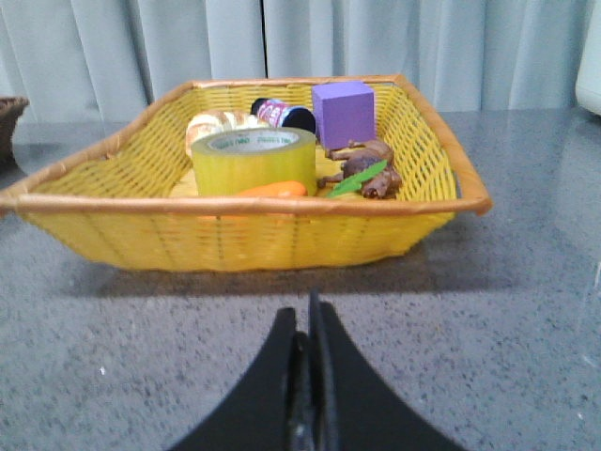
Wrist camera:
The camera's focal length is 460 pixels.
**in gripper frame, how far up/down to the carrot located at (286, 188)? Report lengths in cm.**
The up/down move of the end effector in its own frame that lines it up with the carrot located at (286, 188) is 2.4 cm down.

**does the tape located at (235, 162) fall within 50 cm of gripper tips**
Yes.

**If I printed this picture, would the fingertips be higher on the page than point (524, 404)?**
Yes.

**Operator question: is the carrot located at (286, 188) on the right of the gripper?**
No.

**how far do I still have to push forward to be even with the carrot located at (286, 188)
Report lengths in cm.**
The fingertips would draw level with the carrot located at (286, 188) after a forward move of 20.6 cm.

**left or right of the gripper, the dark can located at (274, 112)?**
The dark can located at (274, 112) is positioned to the gripper's left.

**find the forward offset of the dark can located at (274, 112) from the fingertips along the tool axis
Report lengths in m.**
In the gripper's forward direction, the gap from the tips to the dark can located at (274, 112) measures 0.445 m.

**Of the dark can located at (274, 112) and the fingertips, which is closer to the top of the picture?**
The dark can located at (274, 112) is closer to the top edge than the fingertips.

